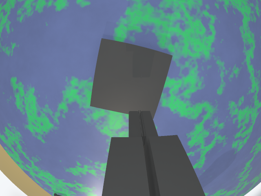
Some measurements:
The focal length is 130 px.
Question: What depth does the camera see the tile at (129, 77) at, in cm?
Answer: approx. 17.1 centimeters

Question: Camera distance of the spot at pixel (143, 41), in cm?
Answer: approx. 16.2 centimeters

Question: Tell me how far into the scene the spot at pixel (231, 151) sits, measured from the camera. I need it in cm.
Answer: approx. 24.9 centimeters

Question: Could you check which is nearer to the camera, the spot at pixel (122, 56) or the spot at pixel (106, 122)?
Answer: the spot at pixel (122, 56)

